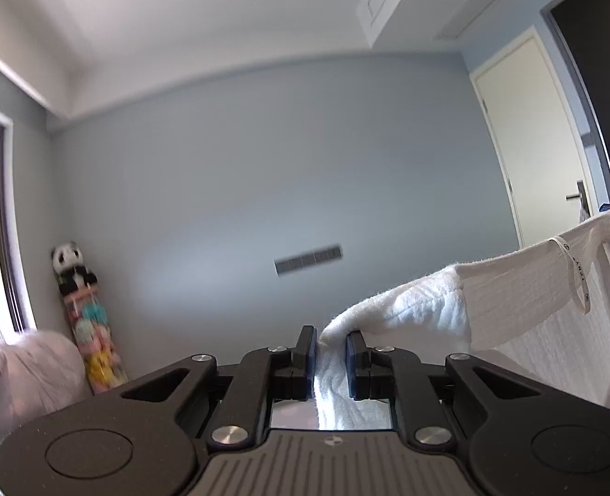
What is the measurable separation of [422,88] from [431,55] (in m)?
0.366

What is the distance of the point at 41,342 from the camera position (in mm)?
1397

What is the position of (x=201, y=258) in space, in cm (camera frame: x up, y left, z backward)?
(-6.5, 65.8, -214.1)

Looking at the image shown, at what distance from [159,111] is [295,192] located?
1.144 meters

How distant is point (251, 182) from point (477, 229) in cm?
165.6

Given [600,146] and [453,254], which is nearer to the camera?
[600,146]

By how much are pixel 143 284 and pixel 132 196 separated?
58.7cm

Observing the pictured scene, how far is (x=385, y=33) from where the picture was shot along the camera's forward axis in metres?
2.070

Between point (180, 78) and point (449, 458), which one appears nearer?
point (449, 458)

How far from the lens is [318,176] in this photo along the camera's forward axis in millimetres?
2254

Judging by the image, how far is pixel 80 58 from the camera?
180.8 cm

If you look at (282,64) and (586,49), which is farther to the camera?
(282,64)

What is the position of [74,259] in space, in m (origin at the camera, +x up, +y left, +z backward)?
(-0.072, 1.503, -1.896)

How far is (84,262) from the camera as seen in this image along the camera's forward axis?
2.031 m

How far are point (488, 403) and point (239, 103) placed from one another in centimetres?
244.9

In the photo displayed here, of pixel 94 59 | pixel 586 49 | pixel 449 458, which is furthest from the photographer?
pixel 94 59

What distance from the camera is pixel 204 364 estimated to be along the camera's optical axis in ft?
0.294

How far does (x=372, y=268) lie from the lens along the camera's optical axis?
2249 mm

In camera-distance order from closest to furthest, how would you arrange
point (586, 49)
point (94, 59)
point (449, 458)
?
point (449, 458), point (586, 49), point (94, 59)

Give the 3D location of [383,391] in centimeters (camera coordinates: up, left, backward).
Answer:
(-4.4, -2.3, -9.7)

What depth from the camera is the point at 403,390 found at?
76 mm

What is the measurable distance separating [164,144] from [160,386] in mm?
2392

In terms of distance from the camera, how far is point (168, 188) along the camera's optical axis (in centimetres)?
214.6
